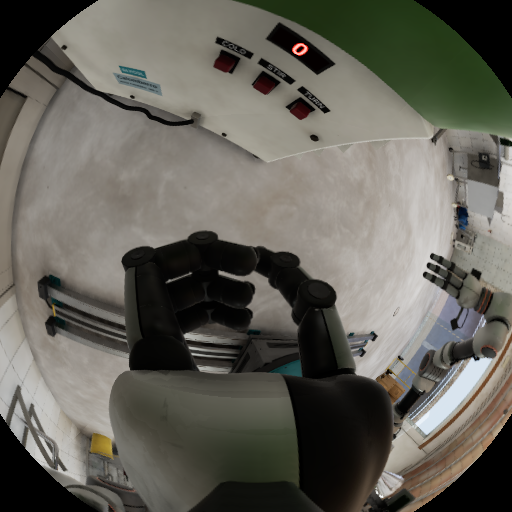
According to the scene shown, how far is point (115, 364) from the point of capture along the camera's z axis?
0.565 meters

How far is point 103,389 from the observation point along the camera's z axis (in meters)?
0.575

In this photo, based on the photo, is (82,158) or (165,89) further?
(82,158)

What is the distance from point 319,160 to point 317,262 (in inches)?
16.77

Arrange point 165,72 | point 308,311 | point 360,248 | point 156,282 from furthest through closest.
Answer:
point 360,248 > point 165,72 > point 308,311 > point 156,282

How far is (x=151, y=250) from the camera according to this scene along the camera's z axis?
0.075 meters

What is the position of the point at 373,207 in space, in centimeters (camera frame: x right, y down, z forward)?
(61.9, -25.6, 79.3)

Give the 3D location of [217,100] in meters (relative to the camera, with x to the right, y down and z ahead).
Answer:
(-0.070, -0.285, 0.240)

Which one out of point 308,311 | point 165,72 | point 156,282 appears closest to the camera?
point 156,282

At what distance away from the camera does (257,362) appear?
58.8cm

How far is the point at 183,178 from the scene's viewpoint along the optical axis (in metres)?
0.466

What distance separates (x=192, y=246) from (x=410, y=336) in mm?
4872

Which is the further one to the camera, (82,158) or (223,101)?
(82,158)

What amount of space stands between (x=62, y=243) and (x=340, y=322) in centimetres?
75.0

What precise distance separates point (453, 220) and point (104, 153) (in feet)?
14.835

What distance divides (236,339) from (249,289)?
0.686 metres

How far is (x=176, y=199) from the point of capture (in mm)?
480

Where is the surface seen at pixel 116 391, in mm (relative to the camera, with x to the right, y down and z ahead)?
(-31, 30, 24)

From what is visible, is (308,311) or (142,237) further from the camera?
(142,237)

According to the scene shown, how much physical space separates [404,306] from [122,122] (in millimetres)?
2698

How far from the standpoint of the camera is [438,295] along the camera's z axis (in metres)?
3.164

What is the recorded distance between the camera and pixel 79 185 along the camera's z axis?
335 mm

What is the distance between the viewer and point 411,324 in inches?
89.54
